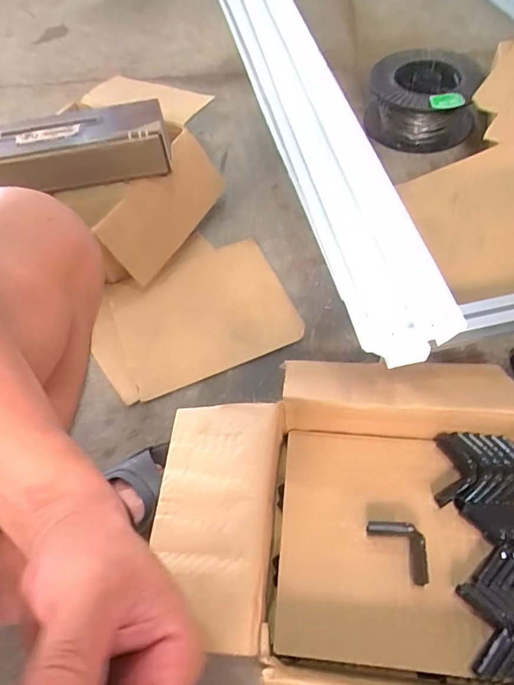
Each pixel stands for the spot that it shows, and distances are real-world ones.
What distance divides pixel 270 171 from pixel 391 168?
1.018 ft

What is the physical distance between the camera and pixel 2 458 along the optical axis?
25.7cm

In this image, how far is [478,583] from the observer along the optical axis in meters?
0.522

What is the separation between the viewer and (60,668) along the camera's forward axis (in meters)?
0.159

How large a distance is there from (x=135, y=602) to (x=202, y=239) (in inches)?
31.54

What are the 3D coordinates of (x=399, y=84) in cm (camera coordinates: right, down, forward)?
(34.3, -62.3, 112.0)

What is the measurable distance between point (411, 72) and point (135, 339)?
0.921 metres

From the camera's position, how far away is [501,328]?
632 millimetres

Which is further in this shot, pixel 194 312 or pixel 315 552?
pixel 194 312

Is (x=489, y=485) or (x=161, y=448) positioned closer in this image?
(x=489, y=485)

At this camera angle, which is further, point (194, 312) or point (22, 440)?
point (194, 312)

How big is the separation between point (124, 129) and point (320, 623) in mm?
785

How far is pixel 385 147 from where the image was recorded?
3.621 feet

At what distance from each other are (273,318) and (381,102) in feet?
2.078

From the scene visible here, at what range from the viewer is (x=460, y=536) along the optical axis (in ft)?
1.902

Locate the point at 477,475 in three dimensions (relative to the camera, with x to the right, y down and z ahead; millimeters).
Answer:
(280, 169, 590)

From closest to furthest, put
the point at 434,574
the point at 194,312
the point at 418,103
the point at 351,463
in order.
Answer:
the point at 434,574 → the point at 351,463 → the point at 194,312 → the point at 418,103

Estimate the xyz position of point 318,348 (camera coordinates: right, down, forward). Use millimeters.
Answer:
(103, 10, 781)

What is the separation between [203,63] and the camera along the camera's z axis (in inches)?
54.35

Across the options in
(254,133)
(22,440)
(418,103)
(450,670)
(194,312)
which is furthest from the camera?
(254,133)

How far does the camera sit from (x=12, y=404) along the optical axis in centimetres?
27.3

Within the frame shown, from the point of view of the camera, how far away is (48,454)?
10.31 inches

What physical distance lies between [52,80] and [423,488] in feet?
4.699
